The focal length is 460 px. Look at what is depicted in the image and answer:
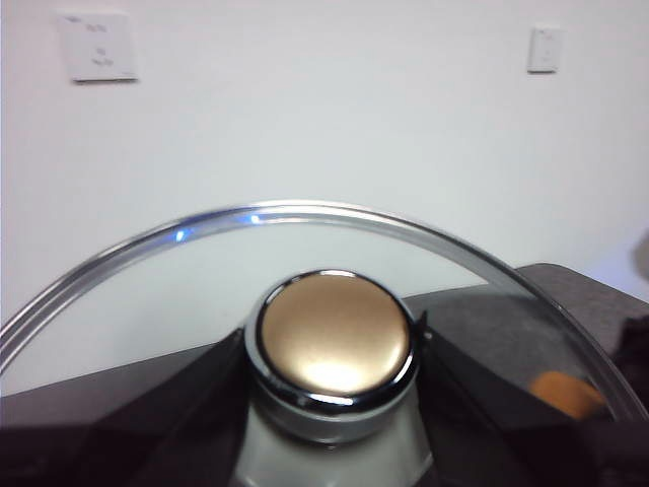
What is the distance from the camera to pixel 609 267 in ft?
4.255

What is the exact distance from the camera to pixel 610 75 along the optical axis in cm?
104.5

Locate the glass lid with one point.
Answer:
(204,253)

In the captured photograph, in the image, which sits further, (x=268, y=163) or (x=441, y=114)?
(x=441, y=114)

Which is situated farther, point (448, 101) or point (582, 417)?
point (448, 101)

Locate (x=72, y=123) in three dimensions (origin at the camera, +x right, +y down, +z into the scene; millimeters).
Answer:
(-362, -169, 646)

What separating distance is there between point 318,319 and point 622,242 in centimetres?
142.5

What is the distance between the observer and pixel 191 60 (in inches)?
26.72

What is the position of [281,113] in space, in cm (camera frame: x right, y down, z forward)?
(-8.5, -21.9, 76.8)

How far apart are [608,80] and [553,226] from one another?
0.352m

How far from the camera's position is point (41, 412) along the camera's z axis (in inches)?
27.80

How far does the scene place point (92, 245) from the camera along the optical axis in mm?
718

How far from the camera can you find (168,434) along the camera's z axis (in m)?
0.077

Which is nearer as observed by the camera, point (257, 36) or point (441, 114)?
point (257, 36)

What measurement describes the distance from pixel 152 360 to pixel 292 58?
57.7 centimetres

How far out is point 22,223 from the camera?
2.189ft

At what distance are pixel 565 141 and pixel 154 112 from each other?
88.4 centimetres

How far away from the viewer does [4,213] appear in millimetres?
653
